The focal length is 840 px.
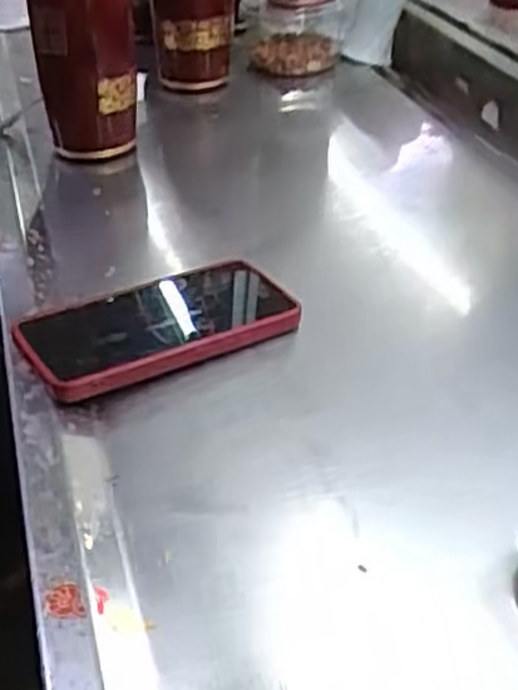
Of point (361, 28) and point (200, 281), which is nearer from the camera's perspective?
point (200, 281)

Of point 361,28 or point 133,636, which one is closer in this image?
point 133,636

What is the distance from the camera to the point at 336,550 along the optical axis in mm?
379

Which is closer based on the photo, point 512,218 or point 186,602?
point 186,602

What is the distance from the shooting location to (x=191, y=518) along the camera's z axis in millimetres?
397

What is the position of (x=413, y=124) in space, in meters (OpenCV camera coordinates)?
(0.164, -0.233, 0.965)

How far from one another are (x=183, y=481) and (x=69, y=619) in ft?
0.331

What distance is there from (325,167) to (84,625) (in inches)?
29.88

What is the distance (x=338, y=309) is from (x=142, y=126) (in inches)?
20.19

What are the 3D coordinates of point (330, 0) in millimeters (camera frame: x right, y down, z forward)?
(74, -368, 982)

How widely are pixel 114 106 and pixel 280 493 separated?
1.490ft

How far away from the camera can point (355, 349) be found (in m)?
0.525

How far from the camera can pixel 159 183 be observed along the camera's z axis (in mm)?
1043

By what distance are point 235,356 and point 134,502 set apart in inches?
5.27

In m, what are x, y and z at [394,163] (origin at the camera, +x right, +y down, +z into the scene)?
(0.148, -0.197, 0.988)

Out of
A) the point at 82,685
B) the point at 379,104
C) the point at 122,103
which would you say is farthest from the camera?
the point at 379,104

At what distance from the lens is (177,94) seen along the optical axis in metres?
0.943

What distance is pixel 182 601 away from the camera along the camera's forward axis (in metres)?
0.351

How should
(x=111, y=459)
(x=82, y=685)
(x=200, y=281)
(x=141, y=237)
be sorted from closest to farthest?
(x=82, y=685) < (x=111, y=459) < (x=200, y=281) < (x=141, y=237)

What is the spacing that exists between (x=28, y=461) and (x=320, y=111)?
2.261ft

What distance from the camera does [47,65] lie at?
954 mm

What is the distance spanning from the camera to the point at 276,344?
52.4 cm

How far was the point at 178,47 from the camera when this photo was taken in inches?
35.85
